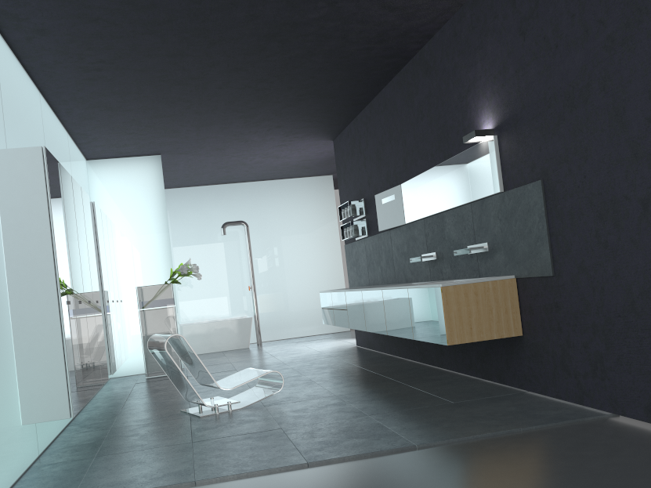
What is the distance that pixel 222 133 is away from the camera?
11.2m

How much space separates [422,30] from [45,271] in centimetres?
462

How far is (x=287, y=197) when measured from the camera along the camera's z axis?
16.5m

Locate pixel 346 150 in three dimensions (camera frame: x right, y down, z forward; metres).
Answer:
(0.36, -1.59, 11.97)

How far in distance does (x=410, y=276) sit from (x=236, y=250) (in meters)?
7.61

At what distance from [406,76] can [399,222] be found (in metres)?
1.90

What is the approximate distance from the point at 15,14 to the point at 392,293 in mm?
4564

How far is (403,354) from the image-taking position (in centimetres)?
998

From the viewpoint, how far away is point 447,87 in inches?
297

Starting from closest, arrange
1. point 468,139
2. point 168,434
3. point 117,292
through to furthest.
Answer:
point 168,434
point 468,139
point 117,292

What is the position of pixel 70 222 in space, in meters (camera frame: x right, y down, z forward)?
(-2.41, -0.20, 6.51)

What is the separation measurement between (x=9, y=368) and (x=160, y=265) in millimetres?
6822

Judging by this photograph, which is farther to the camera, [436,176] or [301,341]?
[301,341]

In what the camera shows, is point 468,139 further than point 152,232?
No

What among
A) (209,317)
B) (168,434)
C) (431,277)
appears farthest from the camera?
(209,317)

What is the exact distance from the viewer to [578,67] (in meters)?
5.20

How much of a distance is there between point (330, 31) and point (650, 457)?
5.06 metres

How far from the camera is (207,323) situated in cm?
1473

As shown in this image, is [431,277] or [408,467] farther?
[431,277]

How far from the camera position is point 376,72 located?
890cm

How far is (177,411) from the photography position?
7468 millimetres

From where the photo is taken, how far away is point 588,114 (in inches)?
202

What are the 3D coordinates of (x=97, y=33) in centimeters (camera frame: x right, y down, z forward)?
(-215, -198, 657)
